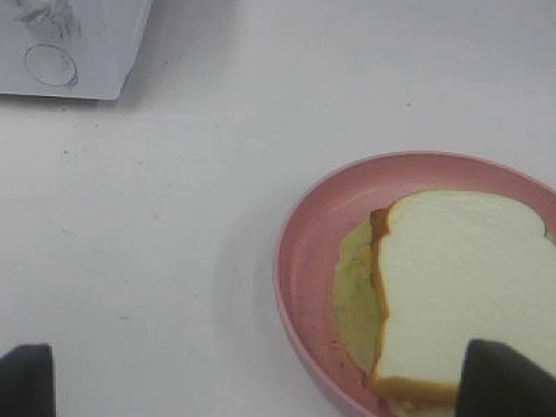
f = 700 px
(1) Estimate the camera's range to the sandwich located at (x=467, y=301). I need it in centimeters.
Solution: Approx. 37.2 cm.
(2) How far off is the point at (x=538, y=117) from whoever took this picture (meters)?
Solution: Approx. 0.555 m.
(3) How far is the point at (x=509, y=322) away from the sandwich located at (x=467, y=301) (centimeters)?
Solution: Approx. 2.3 cm.
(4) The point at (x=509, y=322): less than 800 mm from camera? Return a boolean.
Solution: True
